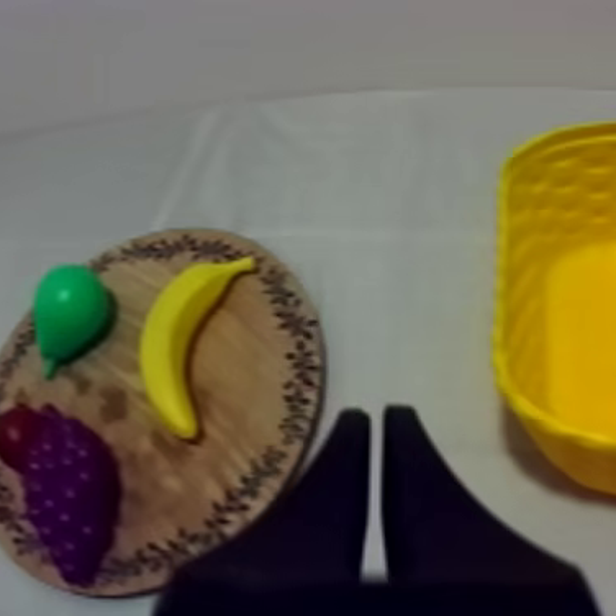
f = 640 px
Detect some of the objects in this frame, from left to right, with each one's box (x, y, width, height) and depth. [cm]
1. purple toy grapes: [23, 405, 98, 182]; 35.3 cm
2. green toy pear: [33, 265, 82, 113]; 44.0 cm
3. yellow toy banana: [139, 257, 117, 182]; 43.4 cm

